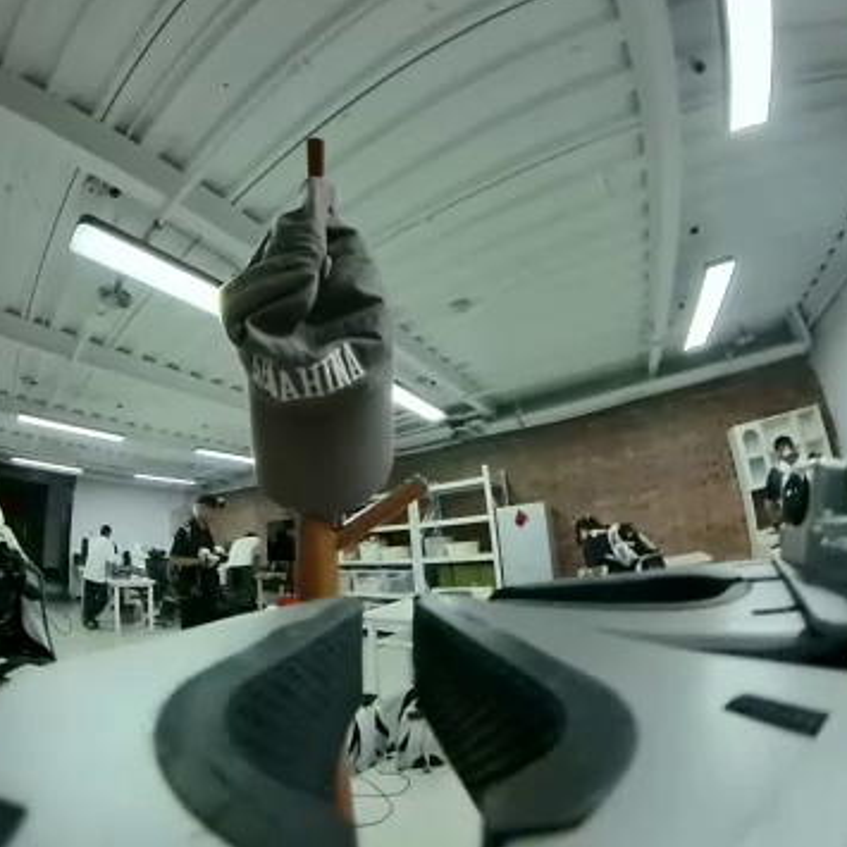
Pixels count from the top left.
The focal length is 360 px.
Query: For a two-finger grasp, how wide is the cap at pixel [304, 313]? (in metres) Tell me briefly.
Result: The breadth of the cap at pixel [304, 313] is about 0.100 metres.
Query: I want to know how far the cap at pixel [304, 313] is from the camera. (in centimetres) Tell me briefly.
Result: Relative to the camera, the cap at pixel [304, 313] sits at a depth of 21.9 centimetres.
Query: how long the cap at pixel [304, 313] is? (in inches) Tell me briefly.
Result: Taking its longest dimension, the cap at pixel [304, 313] measures about 8.3 inches.
